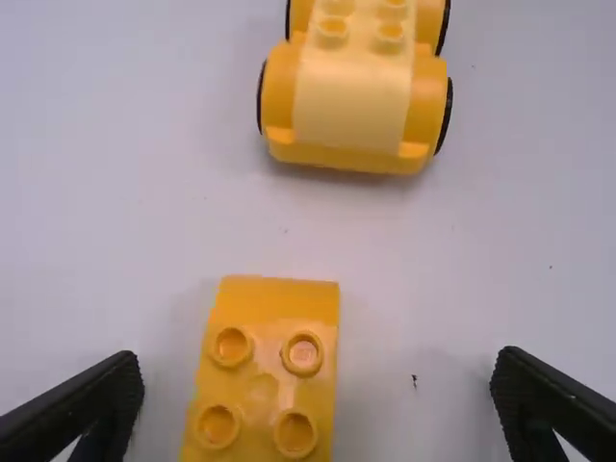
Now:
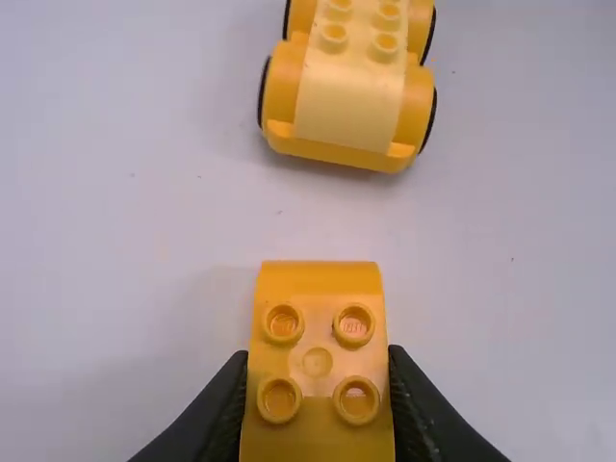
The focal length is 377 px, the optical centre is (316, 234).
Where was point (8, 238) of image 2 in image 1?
[6, 261]
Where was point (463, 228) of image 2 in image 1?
[491, 235]
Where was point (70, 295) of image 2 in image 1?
[64, 319]
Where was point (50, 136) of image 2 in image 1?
[53, 156]
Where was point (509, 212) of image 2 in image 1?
[545, 214]
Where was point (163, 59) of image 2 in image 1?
[167, 74]
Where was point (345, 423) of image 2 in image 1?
moved
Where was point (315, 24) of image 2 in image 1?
[312, 19]
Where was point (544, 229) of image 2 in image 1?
[588, 233]
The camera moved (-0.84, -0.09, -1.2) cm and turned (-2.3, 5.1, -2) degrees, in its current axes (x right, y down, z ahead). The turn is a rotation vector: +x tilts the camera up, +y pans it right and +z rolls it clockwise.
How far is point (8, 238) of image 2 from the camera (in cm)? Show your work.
Same point in image 1: (6, 261)
Lens distortion: small
Without the rotation = (6, 261) rotated by (2.3, -5.1, 2) degrees = (-55, 235)
Parallax in x = -55 - 8 = -63 px
Pixels from centre = -55 - 316 = -371 px
Depth = (focal length · move right - pixels from centre · move ahead) / parallax = (377 · (-0.84) - (-371) · (-1.2)) / (-63) = (-316.68 - 445.2) / (-63) = -761.88 / (-63) = 12.1 cm
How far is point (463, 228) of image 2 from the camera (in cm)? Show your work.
Same point in image 1: (491, 235)
Lens distortion: small
Without the rotation = (491, 235) rotated by (2.3, -5.1, 2) degrees = (452, 225)
Parallax in x = 452 - 463 = -11 px
Pixels from centre = 452 - 316 = 136 px
Depth = (focal length · move right - pixels from centre · move ahead) / parallax = (377 · (-0.84) - 136 · (-1.2)) / (-11) = (-316.68 - (-163.2)) / (-11) = -153.48 / (-11) = 14.0 cm
